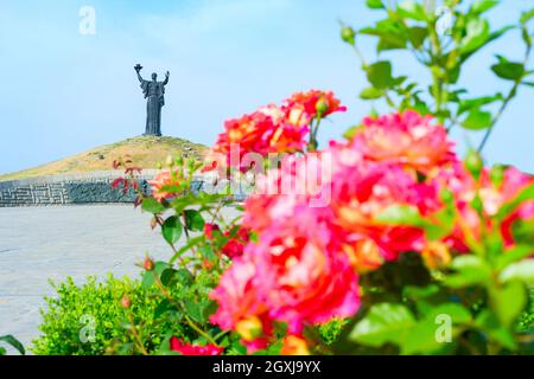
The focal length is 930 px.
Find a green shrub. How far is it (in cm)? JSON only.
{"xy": [101, 319], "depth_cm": 257.4}
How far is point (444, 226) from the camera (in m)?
1.341
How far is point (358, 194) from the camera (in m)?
1.405
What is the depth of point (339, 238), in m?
1.423
